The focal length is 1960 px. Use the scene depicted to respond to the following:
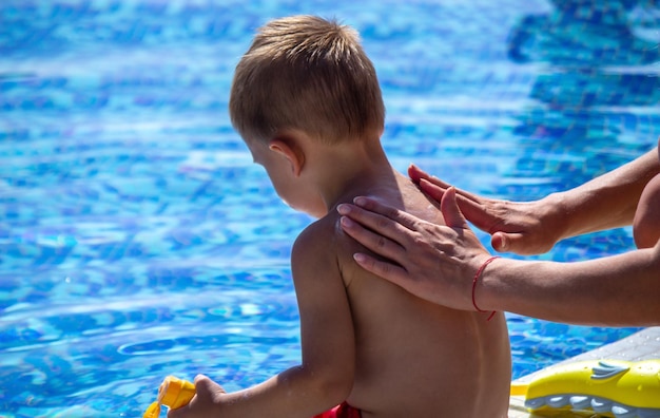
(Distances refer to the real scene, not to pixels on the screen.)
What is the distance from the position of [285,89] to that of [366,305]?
594 mm

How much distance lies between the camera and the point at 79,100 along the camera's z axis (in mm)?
17234

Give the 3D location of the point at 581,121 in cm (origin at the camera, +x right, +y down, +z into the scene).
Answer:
(204, -70, 1586)

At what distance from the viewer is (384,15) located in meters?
23.4

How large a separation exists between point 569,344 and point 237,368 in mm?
1736

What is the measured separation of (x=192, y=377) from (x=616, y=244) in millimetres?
3668

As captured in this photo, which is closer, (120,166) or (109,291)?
(109,291)

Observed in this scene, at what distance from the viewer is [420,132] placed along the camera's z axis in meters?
15.3

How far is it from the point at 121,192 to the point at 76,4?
11.4 metres

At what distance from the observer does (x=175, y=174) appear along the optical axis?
44.4ft

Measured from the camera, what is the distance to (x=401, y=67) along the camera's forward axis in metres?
19.3

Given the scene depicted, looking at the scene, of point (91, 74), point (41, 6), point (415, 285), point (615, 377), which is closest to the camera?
point (415, 285)

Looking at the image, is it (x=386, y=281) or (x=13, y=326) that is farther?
(x=13, y=326)

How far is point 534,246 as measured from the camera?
5965 millimetres

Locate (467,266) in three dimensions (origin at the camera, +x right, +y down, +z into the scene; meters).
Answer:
(0.34, 0.14, 4.82)

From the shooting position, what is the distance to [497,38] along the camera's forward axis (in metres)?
21.8

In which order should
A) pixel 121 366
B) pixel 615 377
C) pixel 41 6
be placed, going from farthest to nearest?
1. pixel 41 6
2. pixel 121 366
3. pixel 615 377

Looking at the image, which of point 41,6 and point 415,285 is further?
point 41,6

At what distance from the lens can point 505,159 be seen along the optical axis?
14.2 meters

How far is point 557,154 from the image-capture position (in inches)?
563

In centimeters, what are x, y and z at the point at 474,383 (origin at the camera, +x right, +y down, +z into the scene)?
(37, 44, 495)

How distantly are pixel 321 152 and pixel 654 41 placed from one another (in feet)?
51.9

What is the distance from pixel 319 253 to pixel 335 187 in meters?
0.37
